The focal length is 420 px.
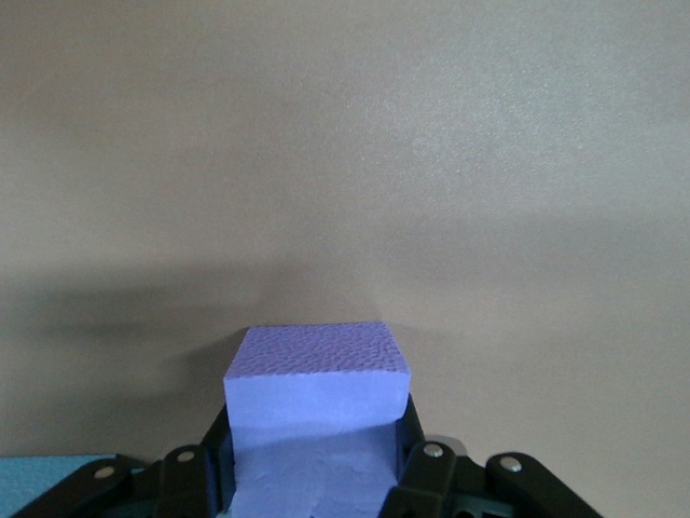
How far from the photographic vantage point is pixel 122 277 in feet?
0.59

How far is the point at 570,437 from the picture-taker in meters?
0.21

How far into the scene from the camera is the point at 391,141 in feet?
0.59

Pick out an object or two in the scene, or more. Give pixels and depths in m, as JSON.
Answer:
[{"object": "periwinkle block", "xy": [318, 405], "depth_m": 0.125}]

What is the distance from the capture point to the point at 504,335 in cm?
19.7

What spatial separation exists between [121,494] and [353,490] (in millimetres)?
65

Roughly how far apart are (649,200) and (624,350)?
73 mm

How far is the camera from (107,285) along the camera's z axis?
0.18 metres

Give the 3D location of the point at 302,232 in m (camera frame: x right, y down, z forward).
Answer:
(-0.020, -0.012, 0.181)

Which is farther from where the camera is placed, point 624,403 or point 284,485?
point 624,403

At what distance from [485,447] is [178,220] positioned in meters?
0.18

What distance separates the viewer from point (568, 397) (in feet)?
0.67

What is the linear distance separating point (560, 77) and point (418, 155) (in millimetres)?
72

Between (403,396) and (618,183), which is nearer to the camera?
(403,396)

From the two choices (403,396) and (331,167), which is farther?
(331,167)

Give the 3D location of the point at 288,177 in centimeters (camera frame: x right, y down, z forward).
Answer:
(-2.5, -3.5, 17.7)

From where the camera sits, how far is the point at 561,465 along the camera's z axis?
0.21 meters

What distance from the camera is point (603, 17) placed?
0.18 meters
